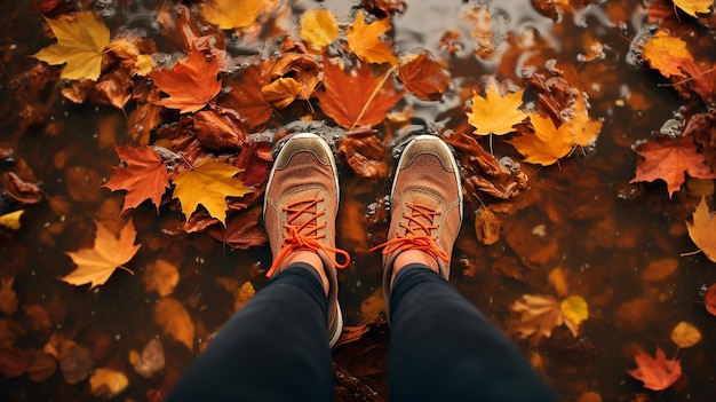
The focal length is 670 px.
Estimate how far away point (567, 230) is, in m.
0.882
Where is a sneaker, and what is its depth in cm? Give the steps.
Pixel: (307, 211)
Endpoints: (295, 135), (332, 346)
Size in the image = √((332 − 295)² + (346 − 135)²) = 214 px
True size ≈ 27.8 cm
Distance from the camera = focal length × true size ÷ size in the image = 670 × 27.8 ÷ 214 = 87.0 cm
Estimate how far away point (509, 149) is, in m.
0.875
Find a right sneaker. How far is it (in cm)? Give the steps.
Pixel: (423, 205)
Endpoints: (389, 299), (436, 136)
Size in the image = √((436 − 389)² + (299 − 136)²) = 170 px
True size ≈ 22.0 cm
Distance from the camera = focal length × true size ÷ size in the image = 670 × 22.0 ÷ 170 = 86.7 cm
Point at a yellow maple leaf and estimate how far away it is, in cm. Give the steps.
Pixel: (208, 188)
Endpoints: (174, 191), (243, 183)
Size in the image = √((243 − 174)² + (191 − 183)²) = 69 px
True size ≈ 8.8 cm
Distance from the camera = focal length × true size ÷ size in the image = 670 × 8.8 ÷ 69 = 85.4 cm
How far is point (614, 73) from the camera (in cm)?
88.2
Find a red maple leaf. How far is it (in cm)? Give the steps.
Pixel: (356, 96)
Endpoints: (317, 93), (395, 103)
Size in the image = √((395 − 317)² + (103 − 93)²) = 79 px
True size ≈ 10.2 cm
Distance from the camera = focal length × true size ÷ size in the image = 670 × 10.2 ÷ 79 = 86.5 cm
